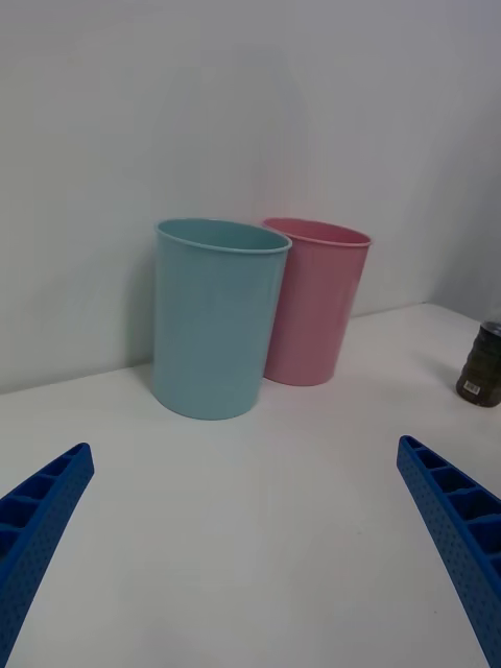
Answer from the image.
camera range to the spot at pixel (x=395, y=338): 81.9 cm.
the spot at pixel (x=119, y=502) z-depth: 36.5 cm.
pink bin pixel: (x=313, y=308)
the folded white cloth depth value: Can't see any folded white cloth.
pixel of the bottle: (x=482, y=365)
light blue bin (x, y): (x=214, y=324)
